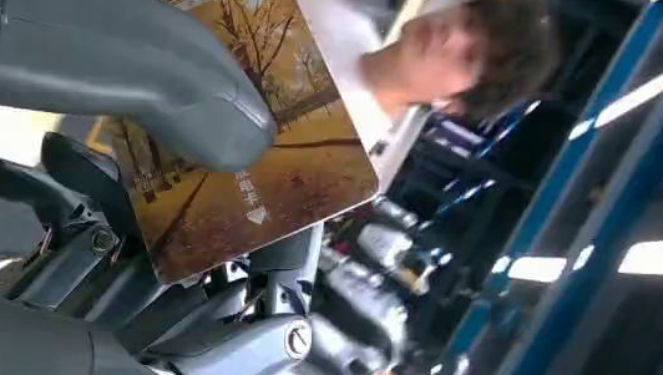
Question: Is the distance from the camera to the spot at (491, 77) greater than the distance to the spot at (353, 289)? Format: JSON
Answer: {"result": false}

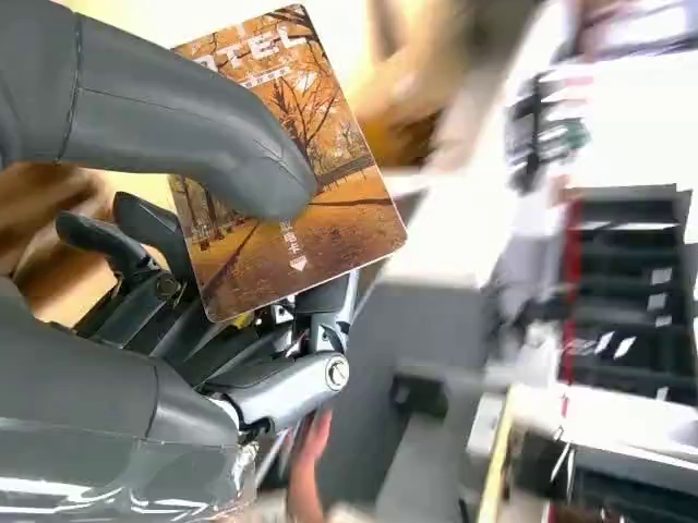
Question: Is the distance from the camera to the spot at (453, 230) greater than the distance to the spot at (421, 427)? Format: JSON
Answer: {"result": false}

